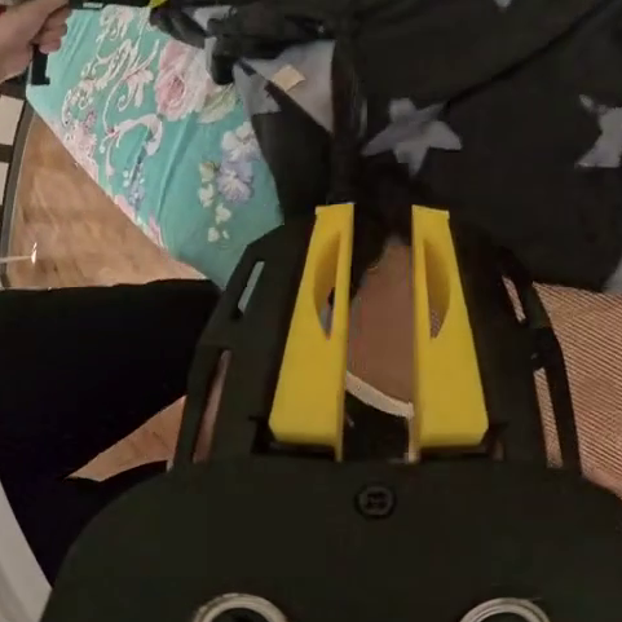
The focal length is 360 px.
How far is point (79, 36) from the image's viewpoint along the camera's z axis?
499mm

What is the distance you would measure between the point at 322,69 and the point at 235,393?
0.819ft

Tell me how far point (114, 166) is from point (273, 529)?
0.49 m

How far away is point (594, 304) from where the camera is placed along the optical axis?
18.6 centimetres

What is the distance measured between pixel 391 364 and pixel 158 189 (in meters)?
0.29

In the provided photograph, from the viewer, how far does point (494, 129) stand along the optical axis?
0.19 metres

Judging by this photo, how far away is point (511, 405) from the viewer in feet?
0.21

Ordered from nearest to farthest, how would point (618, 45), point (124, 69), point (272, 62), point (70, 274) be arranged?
point (618, 45) < point (272, 62) < point (124, 69) < point (70, 274)

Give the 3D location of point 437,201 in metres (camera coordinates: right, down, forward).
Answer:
(0.081, -0.069, 0.215)

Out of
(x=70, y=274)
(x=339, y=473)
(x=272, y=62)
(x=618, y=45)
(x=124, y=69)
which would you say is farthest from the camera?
(x=70, y=274)

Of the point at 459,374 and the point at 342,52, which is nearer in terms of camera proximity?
the point at 459,374

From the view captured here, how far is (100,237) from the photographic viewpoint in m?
1.45

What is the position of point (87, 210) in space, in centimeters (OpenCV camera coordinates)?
(-107.5, -40.7, 152.6)

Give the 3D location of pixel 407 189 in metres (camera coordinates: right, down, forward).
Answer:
(0.063, -0.078, 0.222)

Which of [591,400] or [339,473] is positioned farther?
[591,400]

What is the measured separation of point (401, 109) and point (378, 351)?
0.542 ft

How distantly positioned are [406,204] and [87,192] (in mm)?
1789

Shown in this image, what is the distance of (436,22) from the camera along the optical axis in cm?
19.2

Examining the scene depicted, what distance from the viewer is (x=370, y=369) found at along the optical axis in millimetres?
253

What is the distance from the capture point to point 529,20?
0.524ft

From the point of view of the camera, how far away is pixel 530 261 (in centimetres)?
19.6

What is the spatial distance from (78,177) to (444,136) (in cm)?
195.3

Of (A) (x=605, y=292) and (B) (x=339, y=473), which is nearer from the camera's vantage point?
(B) (x=339, y=473)
